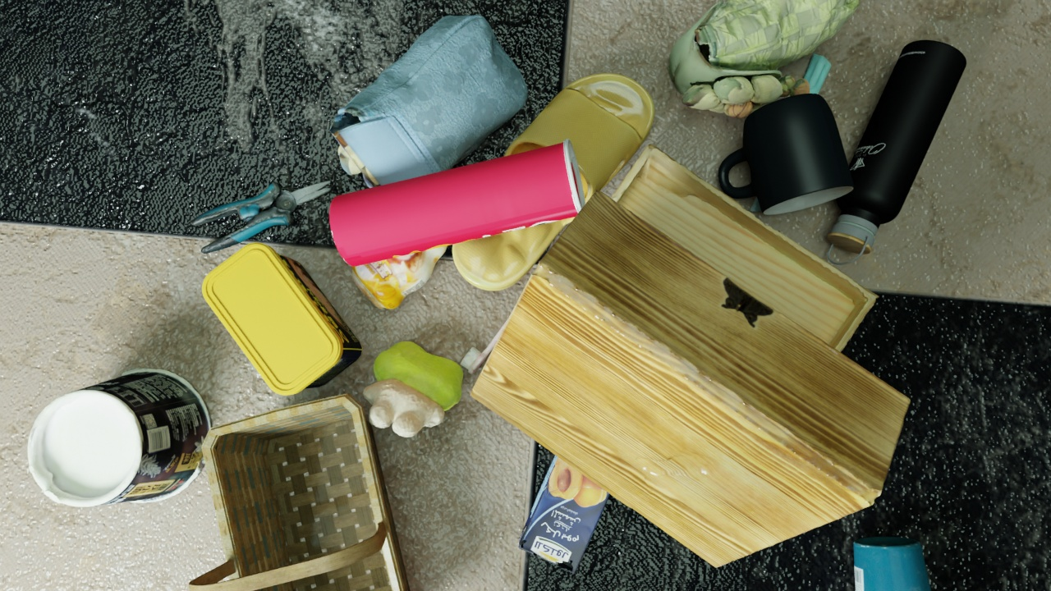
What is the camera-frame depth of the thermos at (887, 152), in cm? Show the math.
Edges: (941, 42), (839, 263)
Actual size across the line of sight ≈ 24.2 cm
Apparent size = √((941 − 839)² + (263 − 42)²) = 243 px
Focal length ≈ 750 px
Distance = focal length × actual size ÷ apparent size = 750 × 24.2 ÷ 243 = 74.7 cm
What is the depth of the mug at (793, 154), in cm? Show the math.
Edges: (717, 176), (840, 139)
Actual size across the line of sight ≈ 12.6 cm
Apparent size = √((840 − 717)² + (176 − 139)²) = 128 px
Distance = focal length × actual size ÷ apparent size = 750 × 12.6 ÷ 128 = 73.8 cm
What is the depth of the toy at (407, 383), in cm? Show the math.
Edges: (374, 363), (461, 396)
Actual size across the line of sight ≈ 9.0 cm
Apparent size = √((461 − 374)² + (396 − 363)²) = 93 px
Distance = focal length × actual size ÷ apparent size = 750 × 9.0 ÷ 93 = 72.6 cm
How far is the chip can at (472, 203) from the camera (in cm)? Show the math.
Edges: (332, 237), (578, 177)
Actual size across the line of sight ≈ 22.8 cm
Apparent size = √((578 − 332)² + (237 − 177)²) = 253 px
Distance = focal length × actual size ÷ apparent size = 750 × 22.8 ÷ 253 = 67.6 cm
